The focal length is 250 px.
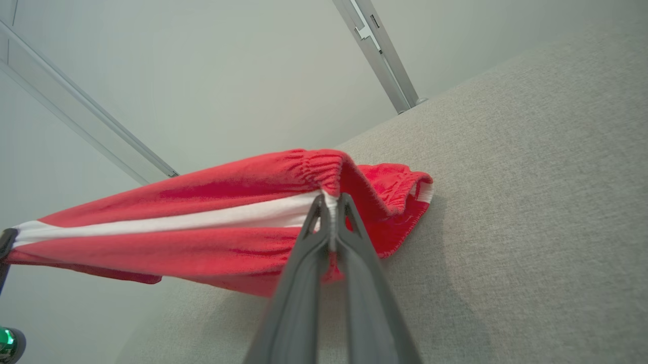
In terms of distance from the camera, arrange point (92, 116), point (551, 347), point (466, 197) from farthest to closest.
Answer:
point (92, 116) → point (466, 197) → point (551, 347)

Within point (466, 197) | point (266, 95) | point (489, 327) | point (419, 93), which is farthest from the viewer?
point (266, 95)

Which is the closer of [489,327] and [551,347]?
[551,347]

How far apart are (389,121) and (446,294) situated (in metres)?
0.336

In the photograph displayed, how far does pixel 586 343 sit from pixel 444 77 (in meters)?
0.701

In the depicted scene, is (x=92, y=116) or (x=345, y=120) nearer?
(x=345, y=120)

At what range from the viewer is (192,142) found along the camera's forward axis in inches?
39.45

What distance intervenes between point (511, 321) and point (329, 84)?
0.719 metres

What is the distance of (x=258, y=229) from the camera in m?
0.117

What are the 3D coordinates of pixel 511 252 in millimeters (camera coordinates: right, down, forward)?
(129, 49, 168)

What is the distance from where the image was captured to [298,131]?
0.874 metres

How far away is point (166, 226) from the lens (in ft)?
0.455

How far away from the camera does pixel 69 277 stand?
74.2 cm

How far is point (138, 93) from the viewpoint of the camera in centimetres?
89.8

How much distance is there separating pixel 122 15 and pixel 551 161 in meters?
1.079

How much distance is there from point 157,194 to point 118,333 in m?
0.981

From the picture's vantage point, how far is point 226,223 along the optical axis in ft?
0.405

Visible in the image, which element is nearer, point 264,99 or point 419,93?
point 419,93

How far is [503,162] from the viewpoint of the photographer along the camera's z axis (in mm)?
221

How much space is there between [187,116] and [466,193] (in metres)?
0.987

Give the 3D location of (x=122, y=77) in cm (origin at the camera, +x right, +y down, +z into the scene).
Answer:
(-72.7, -37.6, 86.8)

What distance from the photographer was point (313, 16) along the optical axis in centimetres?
64.4

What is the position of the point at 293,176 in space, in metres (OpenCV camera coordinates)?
(-0.013, -0.002, 0.110)
